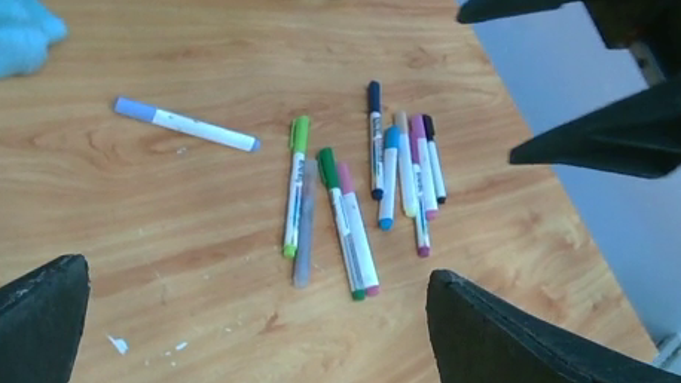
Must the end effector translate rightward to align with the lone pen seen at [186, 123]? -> No
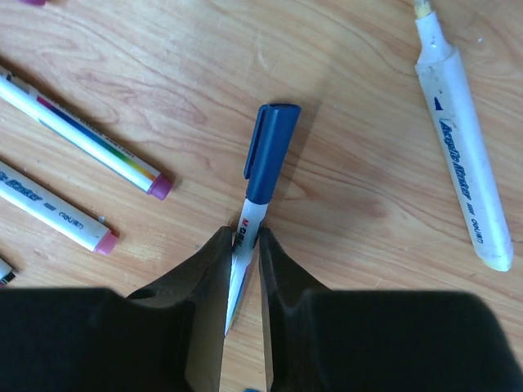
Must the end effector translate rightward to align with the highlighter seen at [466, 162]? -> Yes
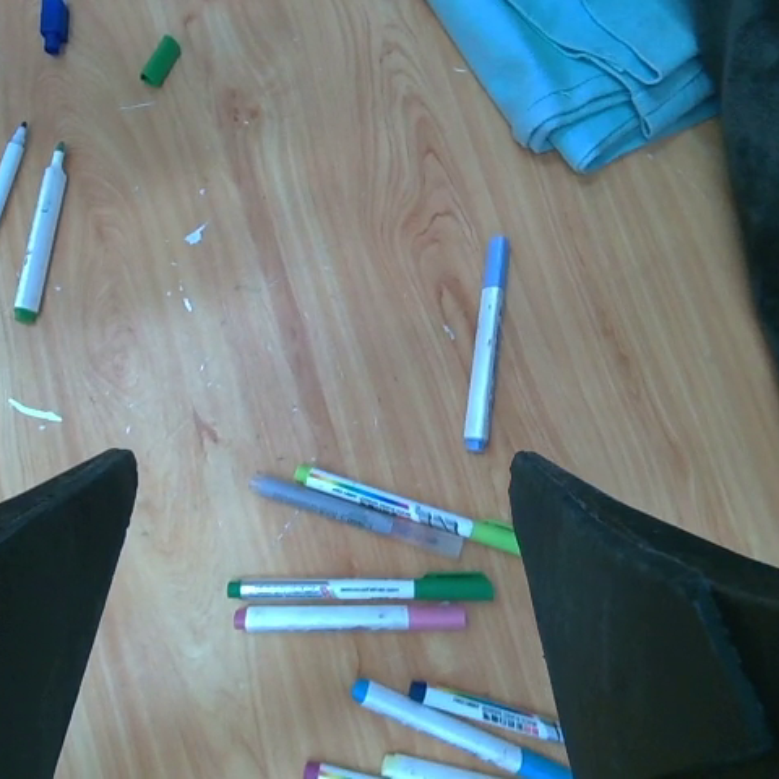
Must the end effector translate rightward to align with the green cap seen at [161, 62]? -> No
